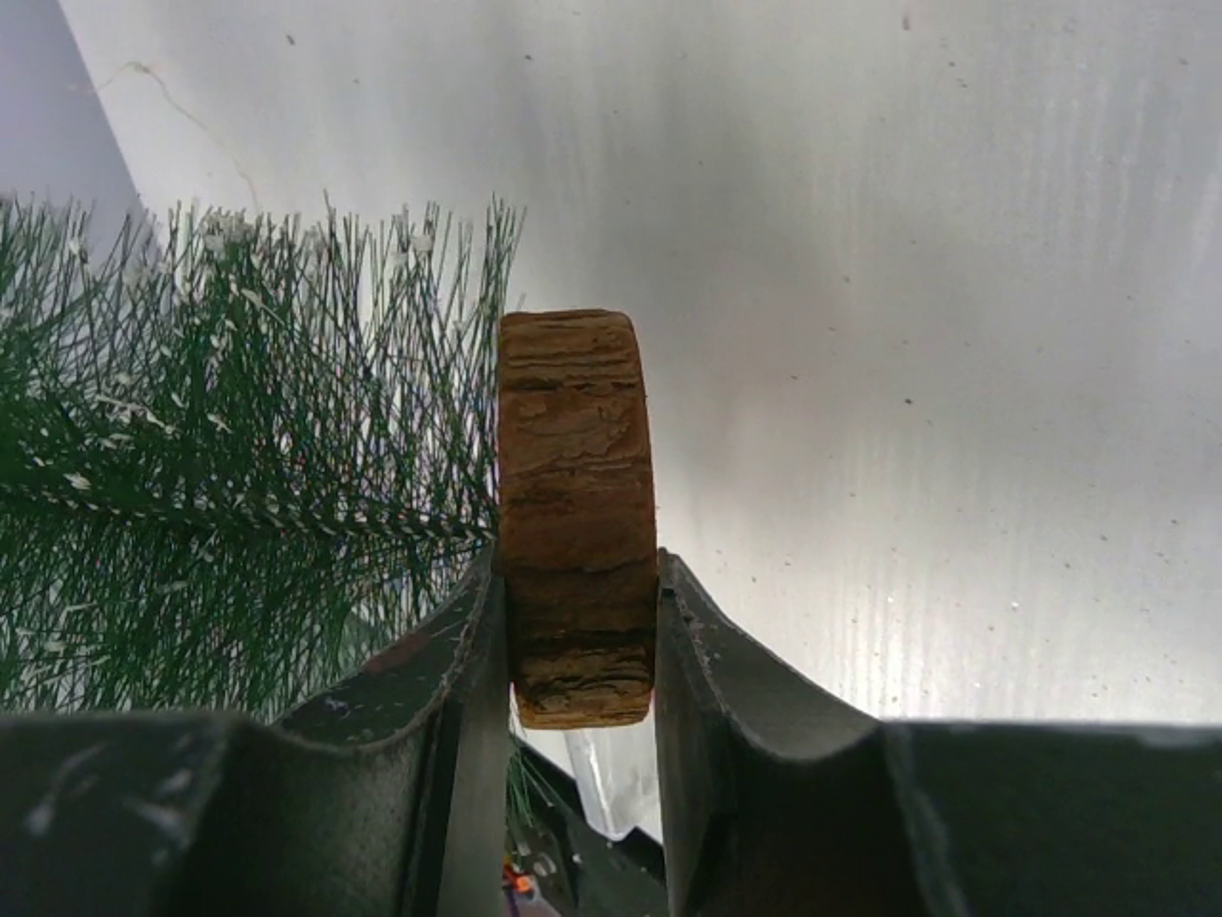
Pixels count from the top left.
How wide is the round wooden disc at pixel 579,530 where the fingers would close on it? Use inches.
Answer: 1.0 in.
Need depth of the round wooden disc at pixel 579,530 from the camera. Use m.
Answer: 0.122 m.
